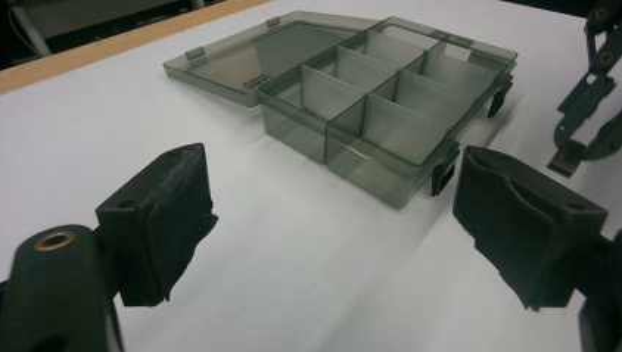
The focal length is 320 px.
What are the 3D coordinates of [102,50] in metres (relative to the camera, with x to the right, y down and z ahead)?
(-0.263, -0.158, 0.401)

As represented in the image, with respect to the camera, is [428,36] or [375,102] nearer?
[375,102]

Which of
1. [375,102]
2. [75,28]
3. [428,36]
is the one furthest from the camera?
[75,28]

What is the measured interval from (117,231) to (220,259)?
121 mm

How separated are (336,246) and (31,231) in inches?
7.31

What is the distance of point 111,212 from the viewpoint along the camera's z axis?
0.067 m

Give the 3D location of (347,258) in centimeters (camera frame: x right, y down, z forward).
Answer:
(2.1, 4.8, 18.6)

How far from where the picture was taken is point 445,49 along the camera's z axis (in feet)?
1.019

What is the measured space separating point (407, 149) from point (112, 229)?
20.4 cm

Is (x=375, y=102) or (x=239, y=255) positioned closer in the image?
(x=239, y=255)

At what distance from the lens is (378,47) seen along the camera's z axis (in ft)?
1.029

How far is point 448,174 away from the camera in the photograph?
8.59 inches

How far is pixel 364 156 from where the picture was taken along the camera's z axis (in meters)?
0.195

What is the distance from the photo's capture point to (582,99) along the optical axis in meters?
0.167

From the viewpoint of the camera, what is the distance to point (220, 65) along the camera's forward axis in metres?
0.342

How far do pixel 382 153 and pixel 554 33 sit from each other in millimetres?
413

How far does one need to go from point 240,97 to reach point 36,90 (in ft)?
0.662

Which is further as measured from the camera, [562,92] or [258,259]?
[562,92]

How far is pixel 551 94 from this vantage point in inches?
12.42

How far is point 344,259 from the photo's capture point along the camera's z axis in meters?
0.185

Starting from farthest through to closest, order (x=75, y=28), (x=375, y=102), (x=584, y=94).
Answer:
(x=75, y=28), (x=375, y=102), (x=584, y=94)

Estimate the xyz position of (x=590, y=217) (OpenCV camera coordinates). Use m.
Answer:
(0.058, 0.009, 0.066)

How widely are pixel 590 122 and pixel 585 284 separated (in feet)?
0.969
